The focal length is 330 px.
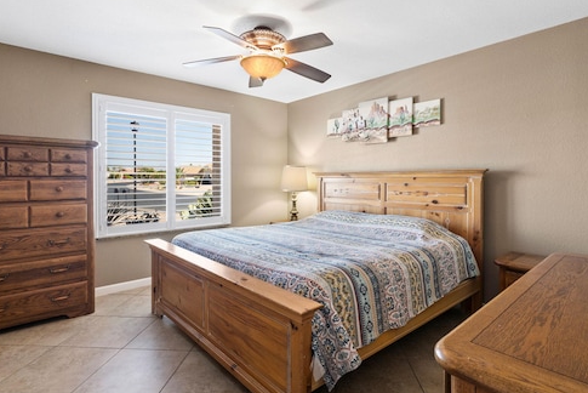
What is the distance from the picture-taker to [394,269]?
2135 millimetres

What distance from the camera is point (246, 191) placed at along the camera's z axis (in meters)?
4.74

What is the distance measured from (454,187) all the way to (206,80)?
3069mm

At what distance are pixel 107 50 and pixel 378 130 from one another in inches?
116

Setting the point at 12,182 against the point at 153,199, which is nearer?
the point at 12,182

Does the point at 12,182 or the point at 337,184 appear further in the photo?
the point at 337,184

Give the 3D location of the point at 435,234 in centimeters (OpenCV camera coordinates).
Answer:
(125, 33, 288)

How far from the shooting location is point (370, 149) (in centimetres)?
398

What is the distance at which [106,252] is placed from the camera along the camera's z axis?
3.63 meters

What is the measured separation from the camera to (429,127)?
341cm

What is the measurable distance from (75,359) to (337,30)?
10.3ft

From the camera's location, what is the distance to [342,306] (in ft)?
5.84

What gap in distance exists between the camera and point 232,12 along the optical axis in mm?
2344

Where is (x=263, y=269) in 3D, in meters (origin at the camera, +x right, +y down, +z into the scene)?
(-0.18, 0.44, 2.04)

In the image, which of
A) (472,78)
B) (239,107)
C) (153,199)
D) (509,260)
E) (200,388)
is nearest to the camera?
(200,388)

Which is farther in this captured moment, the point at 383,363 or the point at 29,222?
the point at 29,222

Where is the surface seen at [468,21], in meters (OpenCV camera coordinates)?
(1.38, -1.38, 2.47)

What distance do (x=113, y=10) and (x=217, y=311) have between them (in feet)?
7.44

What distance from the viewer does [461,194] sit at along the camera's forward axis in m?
3.04

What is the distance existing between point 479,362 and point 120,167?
3787mm

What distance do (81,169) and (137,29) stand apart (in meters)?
1.34

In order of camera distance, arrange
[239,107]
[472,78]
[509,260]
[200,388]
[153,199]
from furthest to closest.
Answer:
[239,107]
[153,199]
[472,78]
[509,260]
[200,388]

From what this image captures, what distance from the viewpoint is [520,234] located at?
9.32ft
